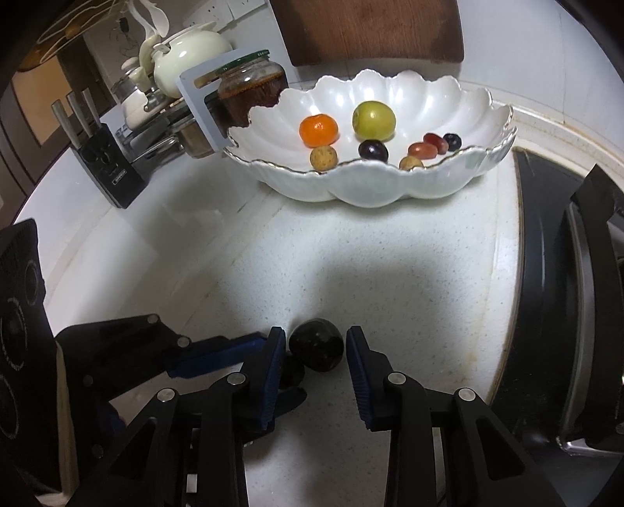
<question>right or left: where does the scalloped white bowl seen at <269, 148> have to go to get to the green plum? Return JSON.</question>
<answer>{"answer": "right"}</answer>
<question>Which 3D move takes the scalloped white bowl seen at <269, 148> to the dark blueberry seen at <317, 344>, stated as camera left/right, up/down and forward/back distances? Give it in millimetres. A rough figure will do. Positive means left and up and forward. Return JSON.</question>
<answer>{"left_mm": -52, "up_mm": -171, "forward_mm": -129}</answer>
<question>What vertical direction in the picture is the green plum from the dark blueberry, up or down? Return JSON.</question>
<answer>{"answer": "up"}</answer>
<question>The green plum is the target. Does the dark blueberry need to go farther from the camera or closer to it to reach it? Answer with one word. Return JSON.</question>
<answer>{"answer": "farther"}</answer>
